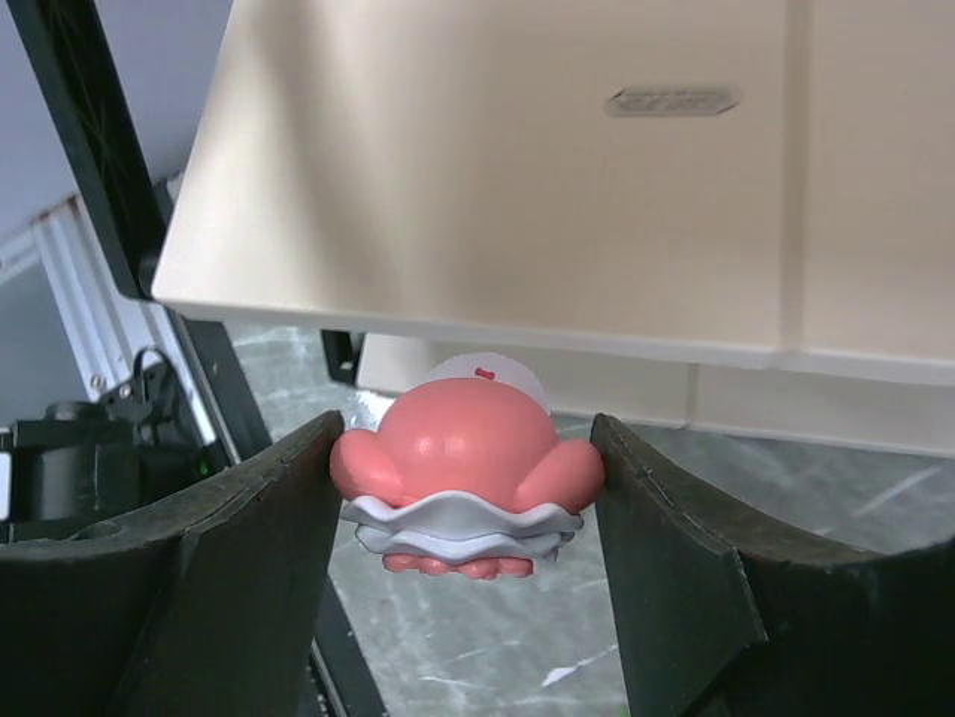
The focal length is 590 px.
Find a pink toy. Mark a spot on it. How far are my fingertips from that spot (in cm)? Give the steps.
Where the fingertips would meet: pixel (468, 428), depth ≈ 14.9 cm
Pink toy: pixel (466, 484), depth ≈ 11.3 cm
Ahead = object depth - fingertip depth = 11.3 - 14.9 = -3.6 cm
Right of the fingertips ≈ 0.1 cm
Down from the fingertips ≈ 0.6 cm
Distance = √(ahead² + right² + down²) = √((-3.6)² + 0.1² + 0.6²) = 3.7 cm
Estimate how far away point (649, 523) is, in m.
0.093
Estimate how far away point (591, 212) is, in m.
0.200
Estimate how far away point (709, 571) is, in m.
0.068
